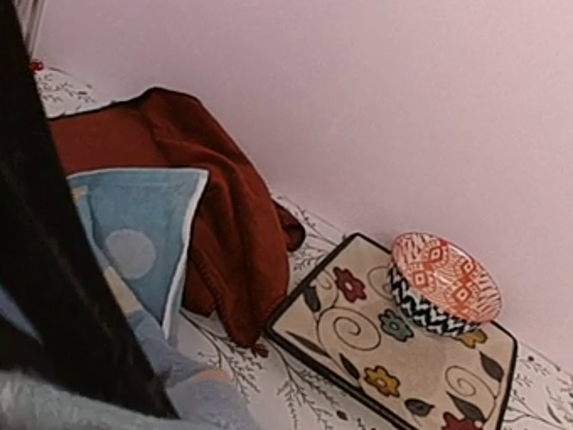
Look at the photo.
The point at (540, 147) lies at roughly 51.4 cm from the camera.
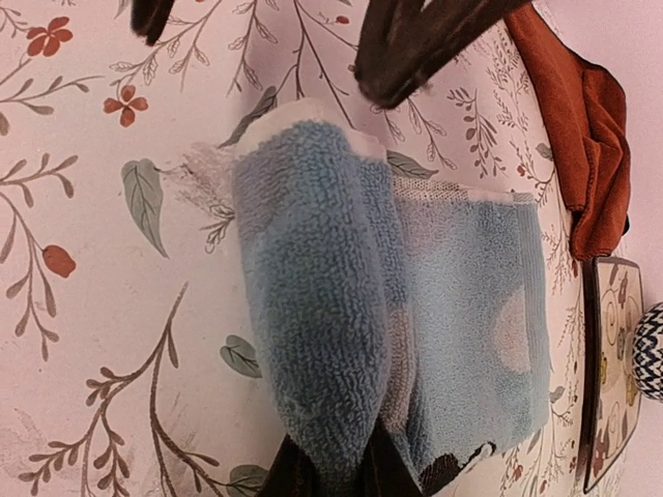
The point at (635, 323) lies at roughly 30.8 cm from the camera.
